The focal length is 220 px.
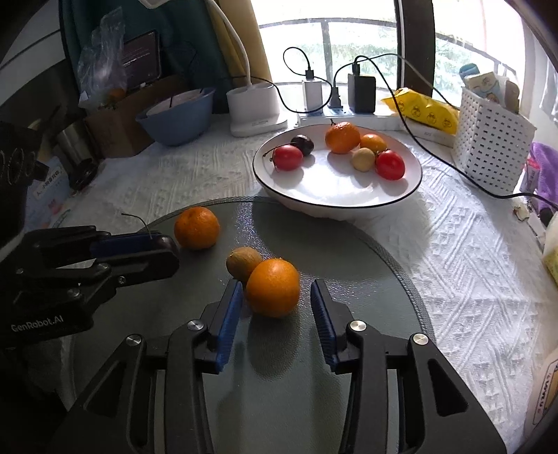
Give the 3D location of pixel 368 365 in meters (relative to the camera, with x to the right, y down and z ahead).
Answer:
(0.029, 0.044, 0.054)

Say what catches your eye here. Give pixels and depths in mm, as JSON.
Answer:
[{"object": "round grey mat", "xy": [366, 265], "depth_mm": 145}, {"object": "round orange", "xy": [273, 287], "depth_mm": 114}, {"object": "small brownish kiwi", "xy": [242, 263], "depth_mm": 139}]

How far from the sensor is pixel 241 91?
343 mm

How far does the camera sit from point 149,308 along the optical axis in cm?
14.3

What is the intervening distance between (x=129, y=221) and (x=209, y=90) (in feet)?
0.927

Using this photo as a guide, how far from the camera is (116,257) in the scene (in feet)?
0.313

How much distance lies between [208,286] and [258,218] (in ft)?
0.249

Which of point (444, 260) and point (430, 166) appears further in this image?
point (430, 166)

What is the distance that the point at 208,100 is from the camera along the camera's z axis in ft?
1.041

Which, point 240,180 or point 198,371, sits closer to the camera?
point 198,371

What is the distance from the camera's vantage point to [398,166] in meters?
0.183

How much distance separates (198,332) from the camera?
71mm

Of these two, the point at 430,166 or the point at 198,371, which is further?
the point at 430,166

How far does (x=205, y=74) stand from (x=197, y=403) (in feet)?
1.745

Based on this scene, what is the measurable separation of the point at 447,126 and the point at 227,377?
409mm

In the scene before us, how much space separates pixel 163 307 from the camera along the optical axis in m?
0.143

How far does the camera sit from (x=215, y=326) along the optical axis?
0.252 feet

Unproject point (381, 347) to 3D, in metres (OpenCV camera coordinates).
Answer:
(0.037, 0.042, 0.061)
